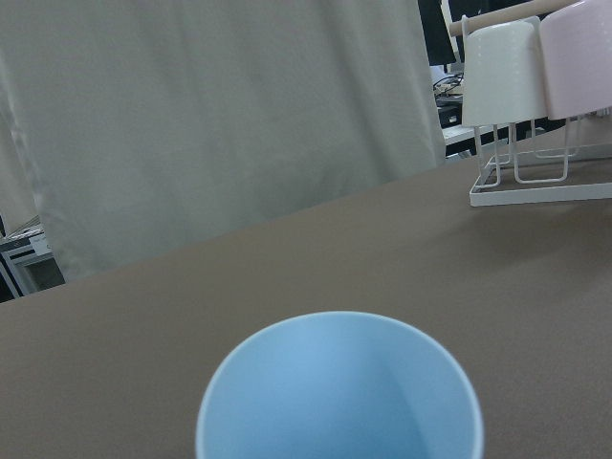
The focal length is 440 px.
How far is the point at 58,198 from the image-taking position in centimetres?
108.2

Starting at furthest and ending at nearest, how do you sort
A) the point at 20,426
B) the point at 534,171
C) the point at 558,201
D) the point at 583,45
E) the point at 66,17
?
1. the point at 66,17
2. the point at 534,171
3. the point at 558,201
4. the point at 583,45
5. the point at 20,426

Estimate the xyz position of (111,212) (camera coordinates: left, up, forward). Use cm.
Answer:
(48.6, 4.8, 110.9)

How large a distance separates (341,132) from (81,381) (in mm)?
923

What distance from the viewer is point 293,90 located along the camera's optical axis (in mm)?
1106

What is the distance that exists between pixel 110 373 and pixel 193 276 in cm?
15.6

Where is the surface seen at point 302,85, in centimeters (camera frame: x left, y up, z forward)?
(0.9, 36.4, 110.5)

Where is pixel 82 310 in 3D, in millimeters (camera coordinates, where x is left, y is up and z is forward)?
(239, -84, 474)

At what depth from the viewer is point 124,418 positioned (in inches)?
11.10

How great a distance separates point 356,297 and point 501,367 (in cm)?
12.8

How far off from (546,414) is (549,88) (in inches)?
11.01

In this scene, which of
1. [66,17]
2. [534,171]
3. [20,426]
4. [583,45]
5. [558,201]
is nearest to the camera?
[20,426]

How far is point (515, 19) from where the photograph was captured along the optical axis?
1.375 ft

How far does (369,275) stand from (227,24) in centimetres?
88.6

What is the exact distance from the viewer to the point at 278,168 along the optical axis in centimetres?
114.9

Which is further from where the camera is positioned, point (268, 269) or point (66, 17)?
point (66, 17)

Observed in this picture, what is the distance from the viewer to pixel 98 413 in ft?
0.97

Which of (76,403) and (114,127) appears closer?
(76,403)

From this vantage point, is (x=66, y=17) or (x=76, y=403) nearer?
(x=76, y=403)

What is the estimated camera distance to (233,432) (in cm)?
14.6

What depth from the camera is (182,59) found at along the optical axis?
1.04 meters

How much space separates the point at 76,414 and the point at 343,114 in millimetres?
966

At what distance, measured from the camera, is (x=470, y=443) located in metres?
0.12
